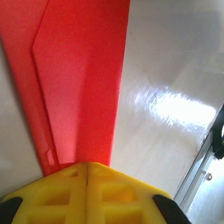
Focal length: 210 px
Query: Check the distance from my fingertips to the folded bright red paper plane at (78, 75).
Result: My estimate: 0.045m.
